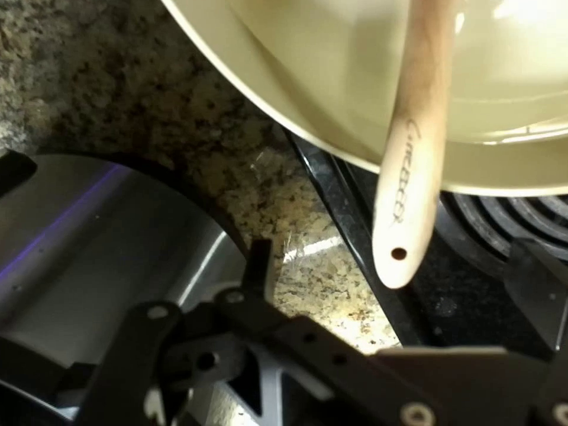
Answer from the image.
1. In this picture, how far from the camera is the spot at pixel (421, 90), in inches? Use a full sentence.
The estimated depth of the spot at pixel (421, 90) from the camera is 5.8 inches.
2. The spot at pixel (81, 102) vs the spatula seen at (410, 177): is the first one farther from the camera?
yes
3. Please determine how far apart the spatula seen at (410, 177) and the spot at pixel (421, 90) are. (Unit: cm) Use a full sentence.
The vector from the spatula seen at (410, 177) to the spot at pixel (421, 90) has a length of 3.0 centimeters.
